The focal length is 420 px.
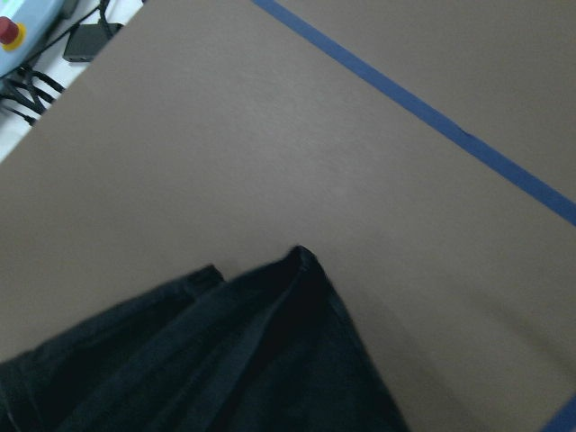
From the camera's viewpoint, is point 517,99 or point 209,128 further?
point 209,128

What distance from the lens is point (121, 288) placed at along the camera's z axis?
281 millimetres

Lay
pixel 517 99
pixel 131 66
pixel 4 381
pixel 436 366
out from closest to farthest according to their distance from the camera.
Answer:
pixel 436 366, pixel 517 99, pixel 4 381, pixel 131 66

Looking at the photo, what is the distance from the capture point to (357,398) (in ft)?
0.723

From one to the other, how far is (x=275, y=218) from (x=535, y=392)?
166 millimetres

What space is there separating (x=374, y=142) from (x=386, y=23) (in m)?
0.085

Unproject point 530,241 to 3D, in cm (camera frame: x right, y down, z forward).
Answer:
(12.8, 1.4, 22.0)

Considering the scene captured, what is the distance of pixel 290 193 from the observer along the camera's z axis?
26.5 cm

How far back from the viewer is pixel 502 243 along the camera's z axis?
22.4 cm

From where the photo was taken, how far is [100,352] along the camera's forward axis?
0.268 metres

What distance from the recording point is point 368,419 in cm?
21.5

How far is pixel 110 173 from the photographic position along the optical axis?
12.16 inches

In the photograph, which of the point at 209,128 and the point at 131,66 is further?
the point at 131,66

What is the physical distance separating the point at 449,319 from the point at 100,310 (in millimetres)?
221

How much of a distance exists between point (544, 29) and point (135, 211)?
11.29 inches

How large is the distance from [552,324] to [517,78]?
140 mm

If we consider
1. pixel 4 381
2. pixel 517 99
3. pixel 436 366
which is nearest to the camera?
pixel 436 366

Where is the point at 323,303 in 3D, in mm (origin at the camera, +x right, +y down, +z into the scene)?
(20, 51, 240)

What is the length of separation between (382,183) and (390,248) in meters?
0.040

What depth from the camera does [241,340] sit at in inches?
9.31

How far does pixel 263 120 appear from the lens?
28.5cm

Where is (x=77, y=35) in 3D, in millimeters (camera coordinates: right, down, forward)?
(-241, -204, 473)

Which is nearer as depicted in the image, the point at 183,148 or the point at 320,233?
the point at 320,233
